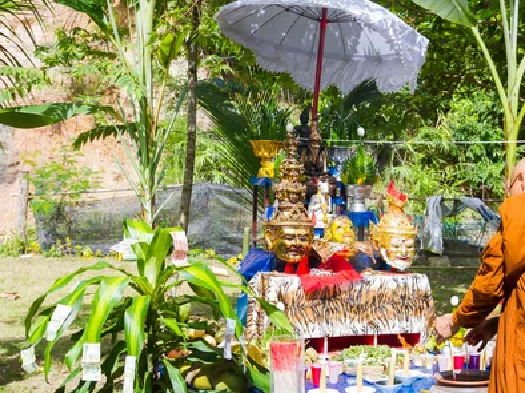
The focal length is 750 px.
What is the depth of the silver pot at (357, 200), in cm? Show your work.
Edges: (358, 184), (358, 212)
Real size: about 19.0 cm
Size in the image = 212 - 184 = 28 px
Distance from the camera = focal length * real size / size in the image = 750 * 19.0 / 28 = 508.9 cm
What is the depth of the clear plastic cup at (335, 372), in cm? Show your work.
Edges: (335, 361), (334, 384)
Real size: about 12.2 cm
Size in the image = sqrt((335 - 334)^2 + (384 - 361)^2) = 23 px
Distance from the camera = focal length * real size / size in the image = 750 * 12.2 / 23 = 397.8 cm
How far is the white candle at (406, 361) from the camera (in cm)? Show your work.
Edges: (407, 349), (406, 375)
Real size: about 14.3 cm
Size in the image = sqrt((407 - 406)^2 + (375 - 349)^2) = 26 px
Distance from the camera = focal length * real size / size in the image = 750 * 14.3 / 26 = 412.5 cm
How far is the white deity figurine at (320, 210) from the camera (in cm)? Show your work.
Edges: (320, 177), (320, 237)
Real size: about 38.3 cm
Size in the image = 237 - 177 = 60 px
Distance from the camera = focal length * real size / size in the image = 750 * 38.3 / 60 = 478.7 cm
